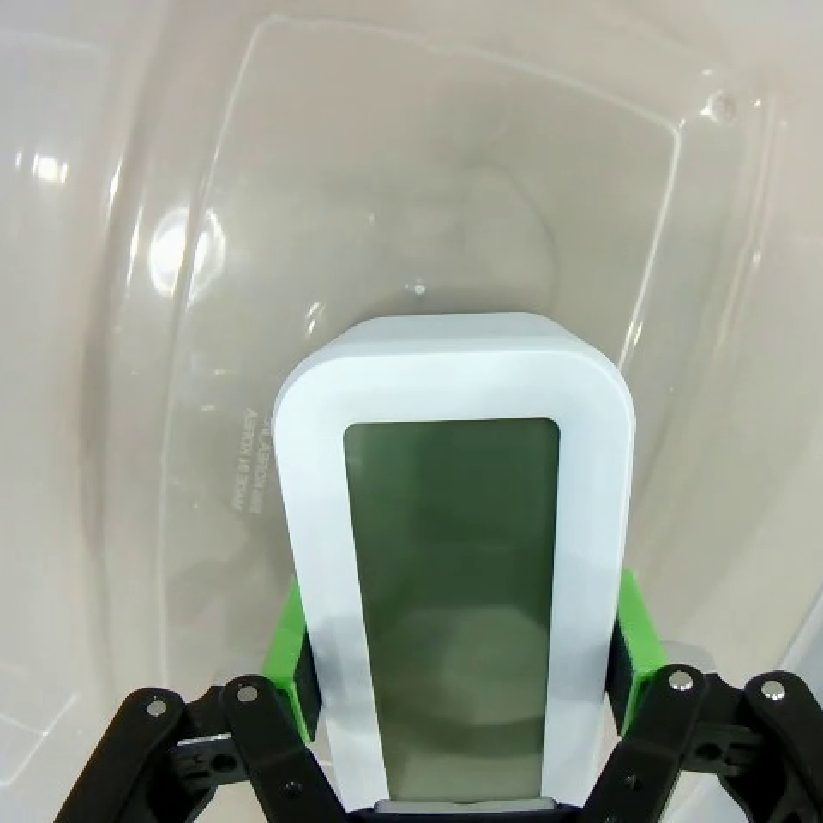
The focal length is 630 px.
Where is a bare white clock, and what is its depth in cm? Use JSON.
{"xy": [455, 540], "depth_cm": 11.1}
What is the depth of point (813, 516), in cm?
18.9
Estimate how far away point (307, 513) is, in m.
0.11
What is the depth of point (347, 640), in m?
0.12
